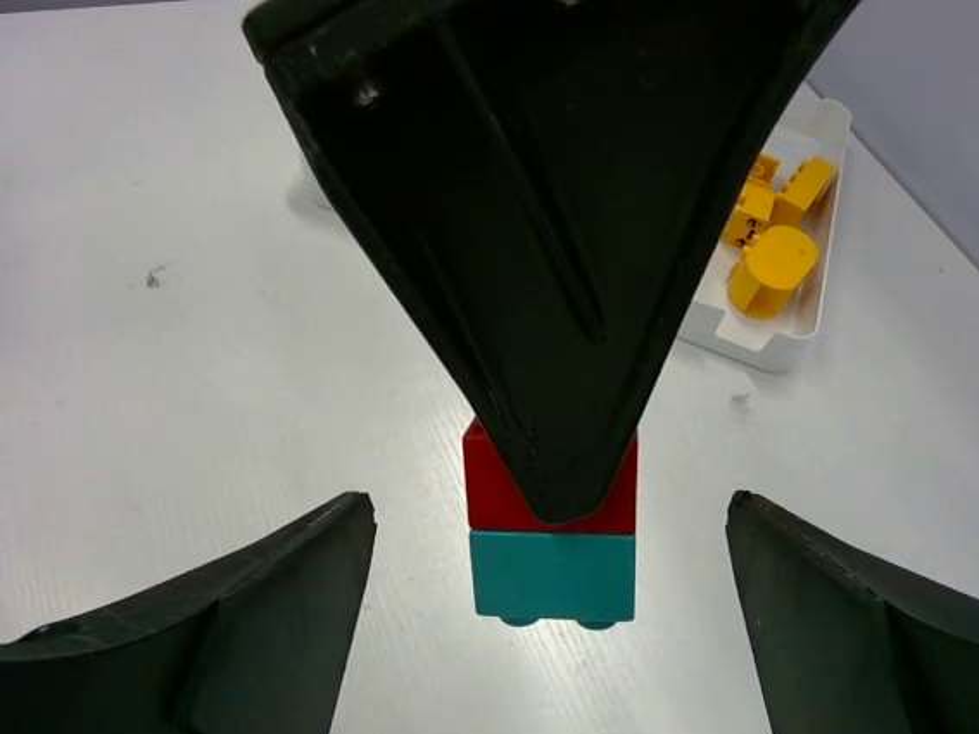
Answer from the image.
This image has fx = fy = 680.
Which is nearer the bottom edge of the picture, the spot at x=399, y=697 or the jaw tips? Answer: the spot at x=399, y=697
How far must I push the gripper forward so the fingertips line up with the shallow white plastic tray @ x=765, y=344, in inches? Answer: 8.9 in
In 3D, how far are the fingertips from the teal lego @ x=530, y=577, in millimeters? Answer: 23 mm
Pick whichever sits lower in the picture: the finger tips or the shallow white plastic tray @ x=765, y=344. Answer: the finger tips
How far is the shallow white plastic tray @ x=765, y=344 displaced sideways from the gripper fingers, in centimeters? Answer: 13.4 cm right
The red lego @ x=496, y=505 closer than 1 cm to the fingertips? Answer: no
